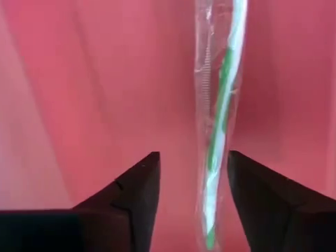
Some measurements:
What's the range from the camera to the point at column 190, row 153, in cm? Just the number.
12.8
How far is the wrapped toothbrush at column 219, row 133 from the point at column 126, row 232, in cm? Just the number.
7.5
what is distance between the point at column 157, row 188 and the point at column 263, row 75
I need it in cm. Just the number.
7.2
